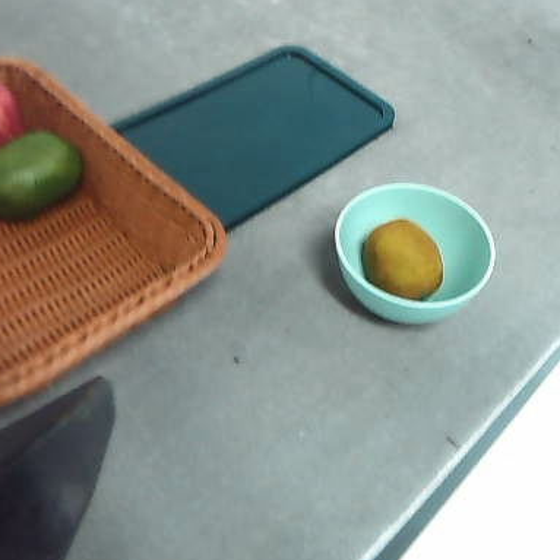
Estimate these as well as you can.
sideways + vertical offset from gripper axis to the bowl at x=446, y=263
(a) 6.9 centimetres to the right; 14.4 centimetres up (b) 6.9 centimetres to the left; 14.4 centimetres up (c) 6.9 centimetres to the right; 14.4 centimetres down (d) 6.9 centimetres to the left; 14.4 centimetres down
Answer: (c)
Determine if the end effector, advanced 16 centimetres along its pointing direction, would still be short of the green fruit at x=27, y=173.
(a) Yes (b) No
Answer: (a)
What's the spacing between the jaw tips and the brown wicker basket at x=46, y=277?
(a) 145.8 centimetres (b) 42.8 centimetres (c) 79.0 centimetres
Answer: (b)
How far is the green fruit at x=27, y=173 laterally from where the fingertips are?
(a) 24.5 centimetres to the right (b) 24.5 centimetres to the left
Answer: (b)
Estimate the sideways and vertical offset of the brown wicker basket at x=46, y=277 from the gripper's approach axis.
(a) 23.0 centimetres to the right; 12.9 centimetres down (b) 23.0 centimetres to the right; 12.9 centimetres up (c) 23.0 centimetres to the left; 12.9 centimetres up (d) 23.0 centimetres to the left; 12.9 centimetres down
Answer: (d)
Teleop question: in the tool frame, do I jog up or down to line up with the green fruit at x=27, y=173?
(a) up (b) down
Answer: (b)
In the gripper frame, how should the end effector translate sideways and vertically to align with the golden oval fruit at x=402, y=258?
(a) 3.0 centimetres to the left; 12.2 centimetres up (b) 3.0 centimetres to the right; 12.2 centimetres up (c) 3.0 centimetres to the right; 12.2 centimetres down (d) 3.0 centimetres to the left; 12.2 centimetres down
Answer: (c)
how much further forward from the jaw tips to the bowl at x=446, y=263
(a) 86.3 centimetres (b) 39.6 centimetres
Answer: (b)
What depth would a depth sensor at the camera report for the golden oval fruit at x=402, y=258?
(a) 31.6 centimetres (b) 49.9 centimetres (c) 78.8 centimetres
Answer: (b)
